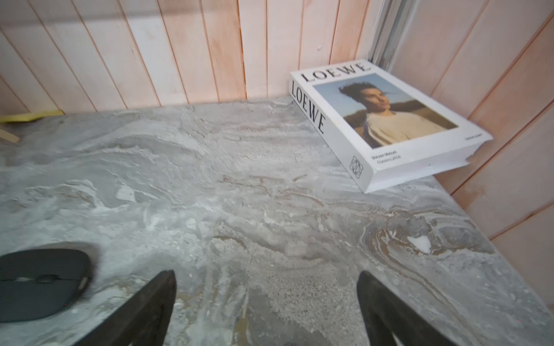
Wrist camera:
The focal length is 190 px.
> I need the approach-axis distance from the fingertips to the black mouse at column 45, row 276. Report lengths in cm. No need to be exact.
6
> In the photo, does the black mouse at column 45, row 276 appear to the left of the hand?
Yes.
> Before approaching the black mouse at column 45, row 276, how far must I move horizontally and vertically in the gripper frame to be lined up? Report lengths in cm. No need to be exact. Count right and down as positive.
(-21, 8)
